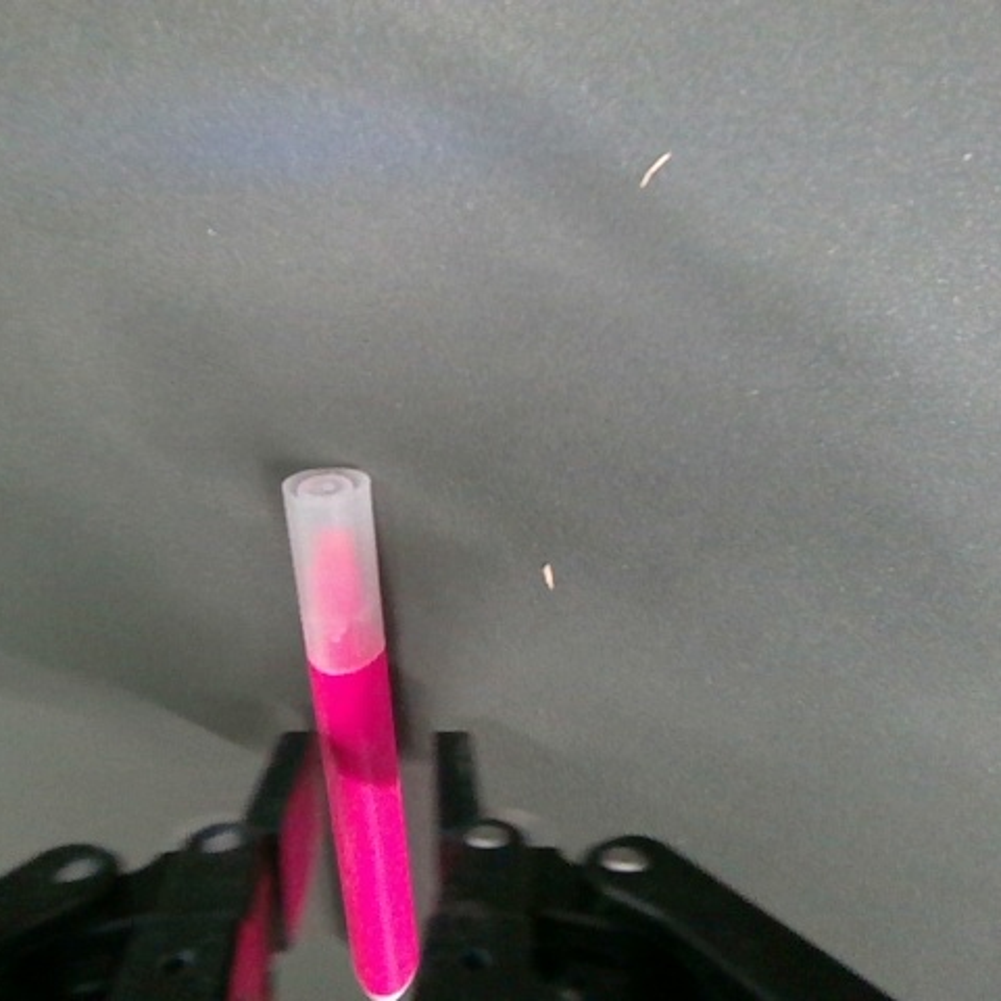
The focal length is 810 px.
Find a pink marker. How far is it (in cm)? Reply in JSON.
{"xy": [330, 522], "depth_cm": 14.3}
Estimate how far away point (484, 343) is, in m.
0.136
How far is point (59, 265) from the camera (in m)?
0.136
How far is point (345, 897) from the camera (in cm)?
17.5
